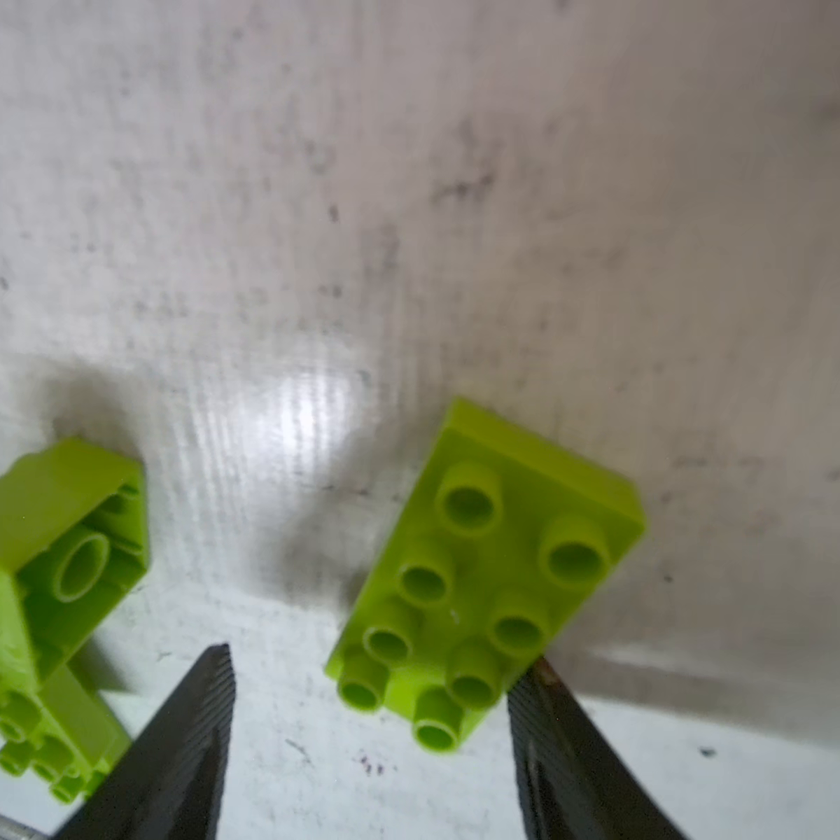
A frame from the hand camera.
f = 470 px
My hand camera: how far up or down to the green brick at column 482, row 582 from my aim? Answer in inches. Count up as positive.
1.1
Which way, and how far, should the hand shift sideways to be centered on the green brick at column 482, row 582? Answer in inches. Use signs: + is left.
-0.7
